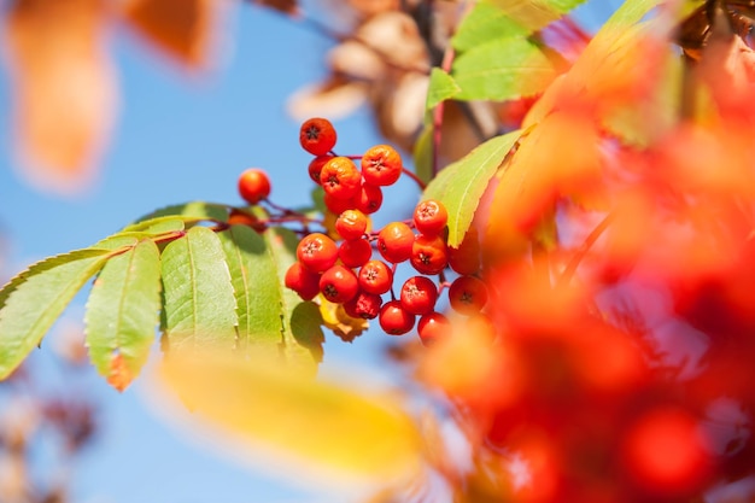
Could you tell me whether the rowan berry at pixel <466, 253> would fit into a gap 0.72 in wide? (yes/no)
yes
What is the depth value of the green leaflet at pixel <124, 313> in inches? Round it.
11 in
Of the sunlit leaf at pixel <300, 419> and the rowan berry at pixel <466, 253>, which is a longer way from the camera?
the rowan berry
